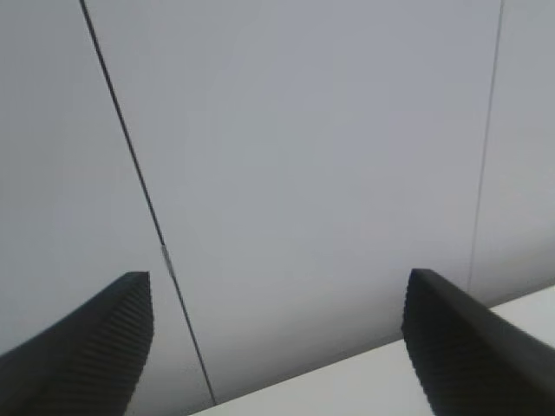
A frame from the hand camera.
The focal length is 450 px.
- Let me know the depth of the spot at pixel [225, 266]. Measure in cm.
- Approximately 49.3 centimeters.
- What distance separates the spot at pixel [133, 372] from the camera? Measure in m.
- Approximately 0.109 meters.
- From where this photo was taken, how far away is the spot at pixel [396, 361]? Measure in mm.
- Approximately 544 millimeters.
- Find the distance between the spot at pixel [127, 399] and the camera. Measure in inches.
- Approximately 4.2 inches.
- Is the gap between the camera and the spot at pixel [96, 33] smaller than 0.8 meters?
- Yes.
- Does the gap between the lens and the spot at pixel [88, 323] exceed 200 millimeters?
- No.
